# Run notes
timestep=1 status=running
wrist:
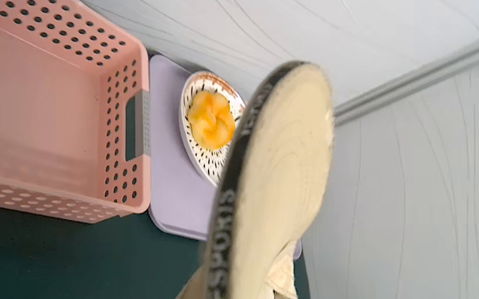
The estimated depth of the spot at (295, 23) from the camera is 25.3 inches.
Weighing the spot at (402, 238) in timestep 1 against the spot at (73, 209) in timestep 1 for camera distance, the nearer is the spot at (73, 209) in timestep 1.
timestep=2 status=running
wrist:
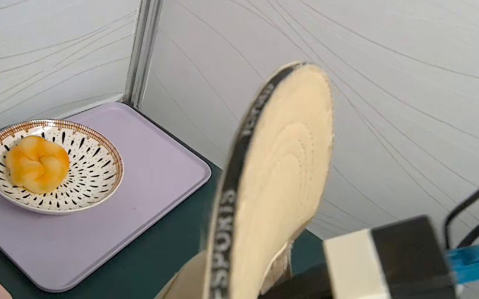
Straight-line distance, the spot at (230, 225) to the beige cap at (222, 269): 0.4 inches.
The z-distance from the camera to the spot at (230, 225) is 3.2 inches.
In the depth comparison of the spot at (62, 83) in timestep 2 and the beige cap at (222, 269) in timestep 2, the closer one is the beige cap at (222, 269) in timestep 2.
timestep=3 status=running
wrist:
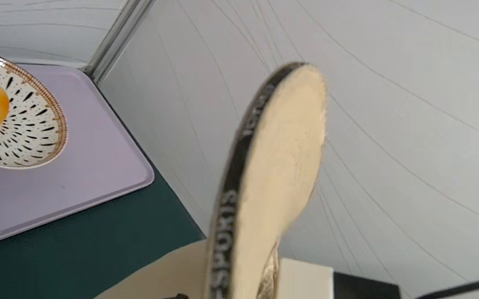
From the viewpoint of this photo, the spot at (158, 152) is 32.4 inches away.
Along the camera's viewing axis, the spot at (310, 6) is 26.1 inches out.
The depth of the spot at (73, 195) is 22.4 inches.
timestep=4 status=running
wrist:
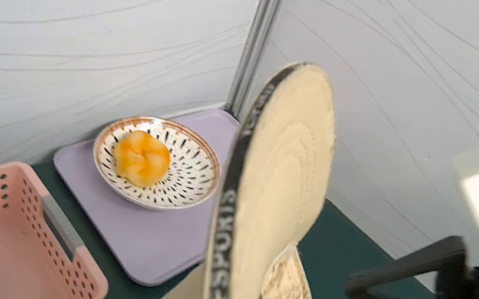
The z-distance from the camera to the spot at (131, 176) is 23.5 inches.
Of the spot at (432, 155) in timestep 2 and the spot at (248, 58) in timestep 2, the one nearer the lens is the spot at (432, 155) in timestep 2.
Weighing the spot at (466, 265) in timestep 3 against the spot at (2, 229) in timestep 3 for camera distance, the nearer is the spot at (2, 229) in timestep 3.
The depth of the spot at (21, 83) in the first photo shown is 16.7 inches.
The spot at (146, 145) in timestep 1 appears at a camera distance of 17.1 inches.
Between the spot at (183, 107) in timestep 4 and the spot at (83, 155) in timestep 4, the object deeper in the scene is the spot at (183, 107) in timestep 4.
